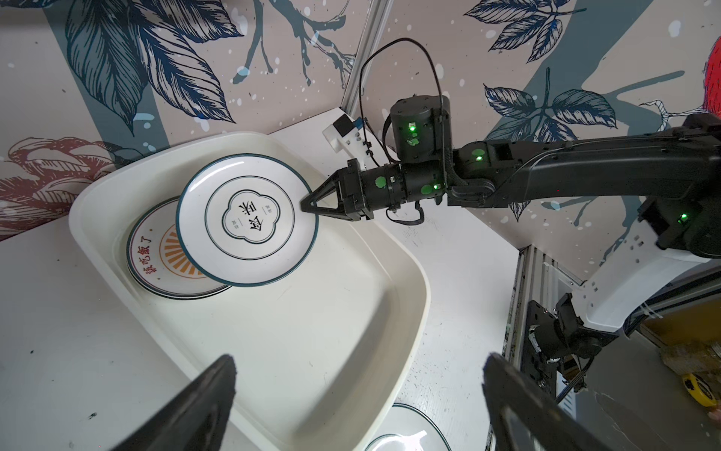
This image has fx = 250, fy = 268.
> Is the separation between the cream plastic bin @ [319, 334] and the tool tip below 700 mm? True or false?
true
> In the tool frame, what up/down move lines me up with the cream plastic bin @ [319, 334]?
down: 247 mm
